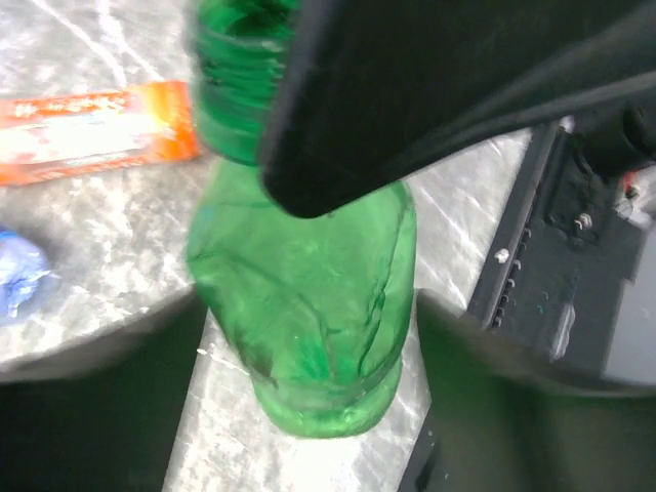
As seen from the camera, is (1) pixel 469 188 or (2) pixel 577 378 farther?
(1) pixel 469 188

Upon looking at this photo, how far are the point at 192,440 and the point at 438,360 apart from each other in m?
0.280

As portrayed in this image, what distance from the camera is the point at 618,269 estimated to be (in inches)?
16.23

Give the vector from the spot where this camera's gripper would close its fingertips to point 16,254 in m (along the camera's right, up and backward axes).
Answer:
(-0.211, 0.013, -0.129)

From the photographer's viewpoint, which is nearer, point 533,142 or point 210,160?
point 210,160

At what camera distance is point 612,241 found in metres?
0.418

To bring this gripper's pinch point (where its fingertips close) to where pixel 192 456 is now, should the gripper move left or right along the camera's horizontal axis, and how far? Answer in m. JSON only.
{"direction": "left", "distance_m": 0.100}

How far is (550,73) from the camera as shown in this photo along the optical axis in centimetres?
4.7

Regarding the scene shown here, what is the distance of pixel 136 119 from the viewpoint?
309 mm

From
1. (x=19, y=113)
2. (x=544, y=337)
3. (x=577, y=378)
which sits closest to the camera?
(x=577, y=378)

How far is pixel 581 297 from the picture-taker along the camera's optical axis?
0.398 metres

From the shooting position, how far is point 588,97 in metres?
0.049

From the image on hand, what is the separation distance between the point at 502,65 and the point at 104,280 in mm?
358

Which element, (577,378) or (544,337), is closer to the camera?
(577,378)

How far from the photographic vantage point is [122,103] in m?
0.309

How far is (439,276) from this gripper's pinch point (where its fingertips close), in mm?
260

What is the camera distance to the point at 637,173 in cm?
44.8

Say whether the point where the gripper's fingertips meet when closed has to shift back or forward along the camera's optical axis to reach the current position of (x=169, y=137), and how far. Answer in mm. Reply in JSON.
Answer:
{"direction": "forward", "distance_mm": 168}

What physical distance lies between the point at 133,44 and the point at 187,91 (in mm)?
125

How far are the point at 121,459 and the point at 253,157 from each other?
0.070 metres

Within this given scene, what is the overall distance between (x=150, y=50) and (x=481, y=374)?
1.416 feet

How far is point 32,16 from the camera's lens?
0.378 metres

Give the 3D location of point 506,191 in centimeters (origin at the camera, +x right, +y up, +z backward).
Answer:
(18.8, 6.0, -41.7)

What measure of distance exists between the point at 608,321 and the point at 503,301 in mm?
113

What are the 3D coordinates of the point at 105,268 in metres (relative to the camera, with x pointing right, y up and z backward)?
(-0.187, -0.016, -0.336)

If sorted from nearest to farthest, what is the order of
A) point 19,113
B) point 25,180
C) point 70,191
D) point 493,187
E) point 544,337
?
point 19,113, point 25,180, point 70,191, point 544,337, point 493,187

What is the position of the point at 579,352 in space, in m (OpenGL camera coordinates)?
(0.245, -0.100, -0.384)
